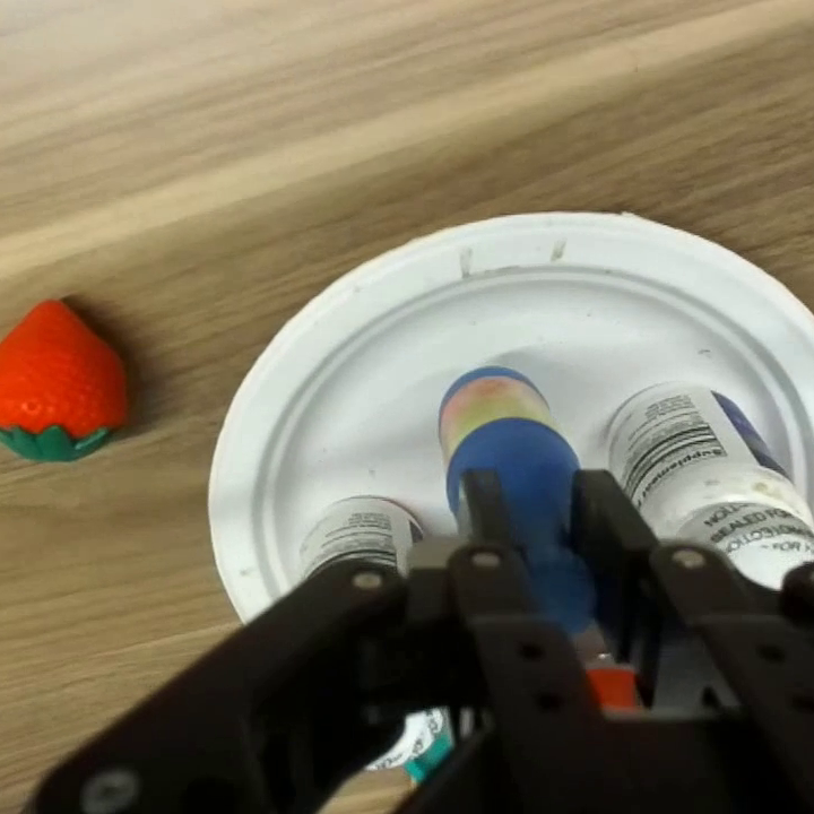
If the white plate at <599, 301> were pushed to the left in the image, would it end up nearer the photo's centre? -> yes
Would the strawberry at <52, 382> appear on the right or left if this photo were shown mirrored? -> right
